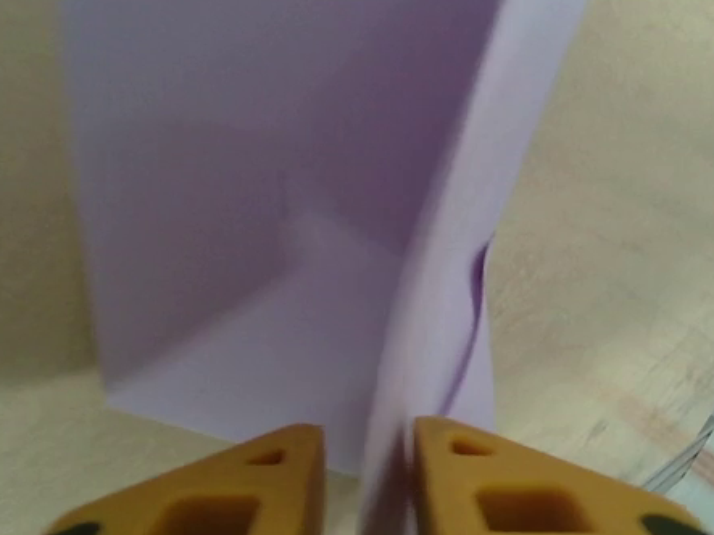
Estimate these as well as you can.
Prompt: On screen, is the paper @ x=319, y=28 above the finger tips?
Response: Yes.

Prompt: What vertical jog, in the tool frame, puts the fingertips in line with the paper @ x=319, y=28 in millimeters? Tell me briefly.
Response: 56 millimeters up.

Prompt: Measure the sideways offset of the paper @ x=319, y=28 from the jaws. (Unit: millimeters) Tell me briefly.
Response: 7 millimeters left or so.

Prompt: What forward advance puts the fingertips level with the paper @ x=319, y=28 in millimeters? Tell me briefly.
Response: Estimated 26 millimeters.

